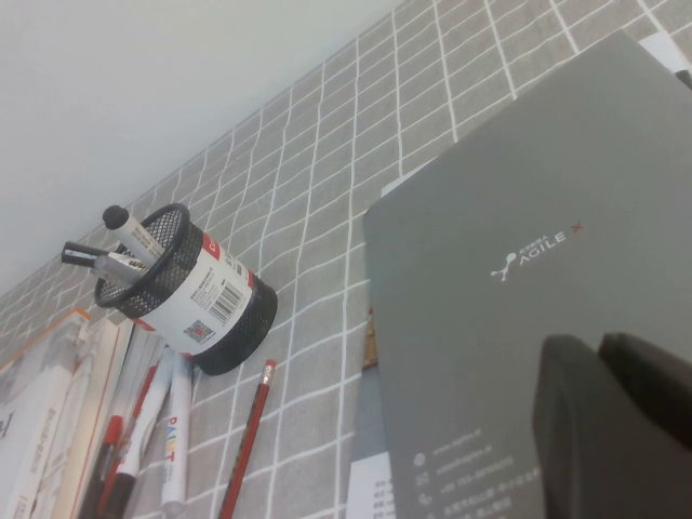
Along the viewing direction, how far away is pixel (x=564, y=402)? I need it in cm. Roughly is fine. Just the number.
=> 9
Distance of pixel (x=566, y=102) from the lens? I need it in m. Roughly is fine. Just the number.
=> 0.39
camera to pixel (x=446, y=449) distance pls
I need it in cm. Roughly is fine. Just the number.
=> 30
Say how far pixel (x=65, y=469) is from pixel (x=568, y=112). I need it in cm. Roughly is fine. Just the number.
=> 41
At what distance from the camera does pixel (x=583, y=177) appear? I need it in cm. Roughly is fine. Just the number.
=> 34
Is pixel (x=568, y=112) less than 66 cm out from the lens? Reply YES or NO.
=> YES
